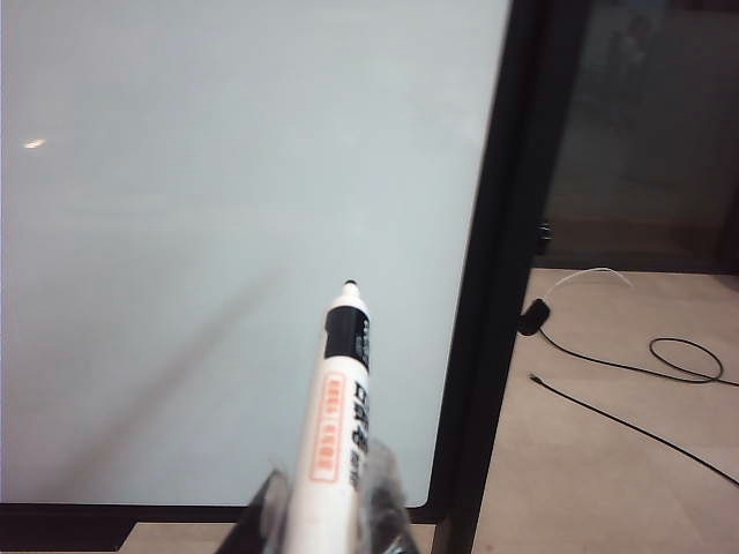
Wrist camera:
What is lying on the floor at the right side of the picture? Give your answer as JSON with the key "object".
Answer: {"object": "black cables"}
Depth of the pen at (334, 416) from the viewer? No need to be exact. Reply in plain English.
Answer: It's roughly 11 centimetres from the lens.
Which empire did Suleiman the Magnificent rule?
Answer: Suleiman the Magnificent ruled the Ottoman Empire.
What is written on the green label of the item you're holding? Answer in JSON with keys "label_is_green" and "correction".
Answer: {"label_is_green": false, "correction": "There is no green label; the item is white with a black band, black lettering and an orange-red printed box."}
How much farther from the viewer is the spot at (684, 330) than the spot at (184, 271)? No need to be exact. Reply in plain English.
Answer: by 180 centimetres
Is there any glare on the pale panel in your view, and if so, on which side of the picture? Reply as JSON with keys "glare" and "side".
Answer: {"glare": true, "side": "left"}
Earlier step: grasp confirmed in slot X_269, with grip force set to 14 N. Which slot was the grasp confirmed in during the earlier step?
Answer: Slot X_269
